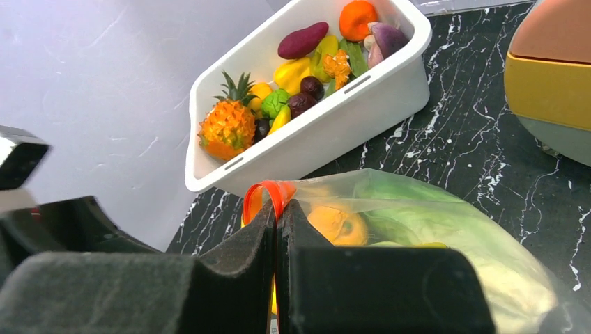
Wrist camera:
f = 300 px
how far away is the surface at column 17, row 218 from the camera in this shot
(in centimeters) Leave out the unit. 18.3
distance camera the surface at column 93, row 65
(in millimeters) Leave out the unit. 557
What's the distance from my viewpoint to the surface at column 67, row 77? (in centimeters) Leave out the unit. 53.6
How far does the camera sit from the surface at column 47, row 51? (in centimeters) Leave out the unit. 51.0
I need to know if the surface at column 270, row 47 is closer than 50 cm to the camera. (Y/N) N
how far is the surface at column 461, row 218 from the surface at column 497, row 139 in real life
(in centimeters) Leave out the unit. 14.7
